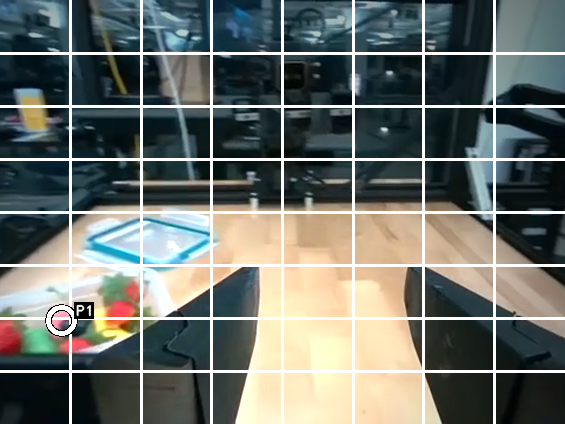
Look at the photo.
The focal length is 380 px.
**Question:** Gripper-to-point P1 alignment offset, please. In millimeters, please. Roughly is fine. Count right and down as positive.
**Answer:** [-215, +140]

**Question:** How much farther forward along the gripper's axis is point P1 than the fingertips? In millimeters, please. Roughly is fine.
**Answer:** 176

